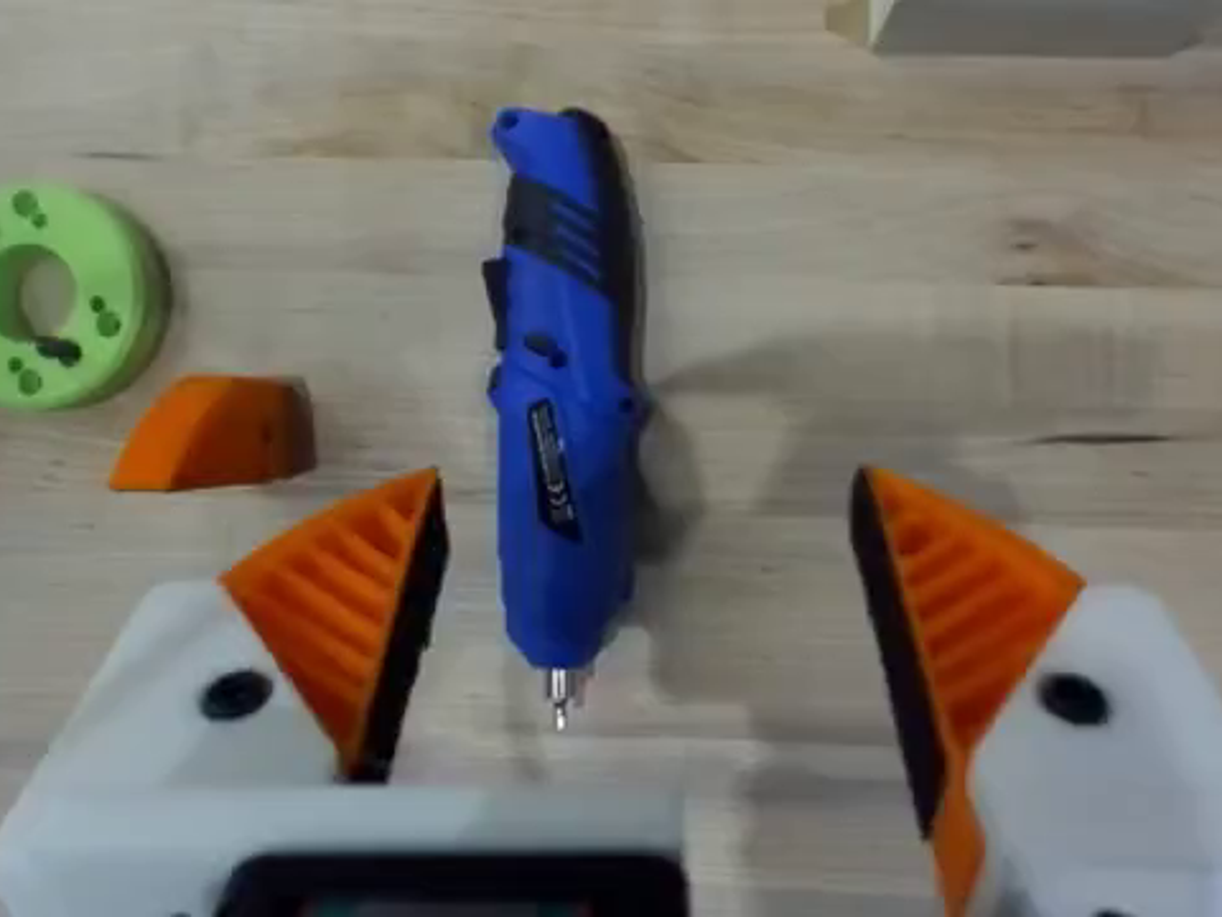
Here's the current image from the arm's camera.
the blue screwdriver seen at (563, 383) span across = 2.2 inches
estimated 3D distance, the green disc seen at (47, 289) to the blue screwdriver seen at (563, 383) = 8.7 inches
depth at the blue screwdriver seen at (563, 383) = 12.9 inches
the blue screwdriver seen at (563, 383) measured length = 8.6 inches
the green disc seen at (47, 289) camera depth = 14.8 inches
